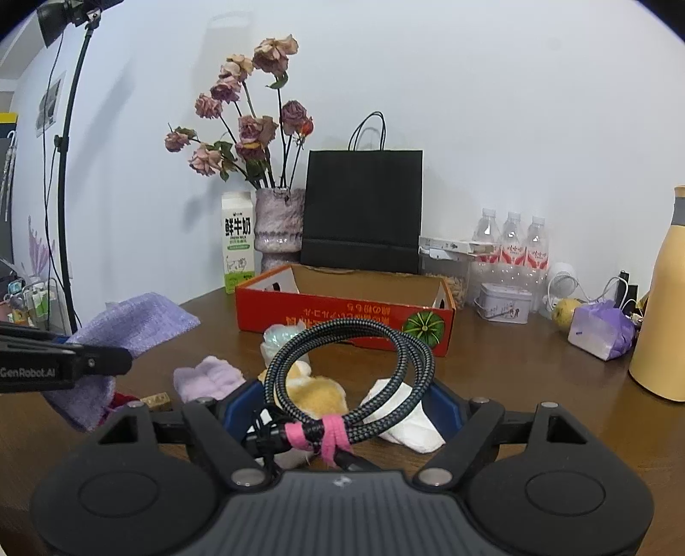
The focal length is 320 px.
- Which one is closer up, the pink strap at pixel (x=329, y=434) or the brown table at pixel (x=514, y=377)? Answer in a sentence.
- Depth-wise, of the pink strap at pixel (x=329, y=434) and the brown table at pixel (x=514, y=377), the nearer is the pink strap.
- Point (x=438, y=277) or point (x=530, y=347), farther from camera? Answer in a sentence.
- Of the two, point (x=438, y=277) and point (x=530, y=347), the farther is point (x=438, y=277).
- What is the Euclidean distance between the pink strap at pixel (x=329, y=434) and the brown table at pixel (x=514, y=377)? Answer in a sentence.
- Measured point to point, the pink strap at pixel (x=329, y=434) and the brown table at pixel (x=514, y=377) are 359 millimetres apart.
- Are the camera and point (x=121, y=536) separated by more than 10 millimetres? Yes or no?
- Yes.
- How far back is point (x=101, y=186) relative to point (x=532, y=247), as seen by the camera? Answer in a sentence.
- With point (x=532, y=247) set to zero depth, point (x=101, y=186) sits at 322 millimetres.
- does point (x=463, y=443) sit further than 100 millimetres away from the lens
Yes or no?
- No.
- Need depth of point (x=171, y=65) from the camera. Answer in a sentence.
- From the viewpoint of this photo, point (x=171, y=65) is 745 millimetres away.
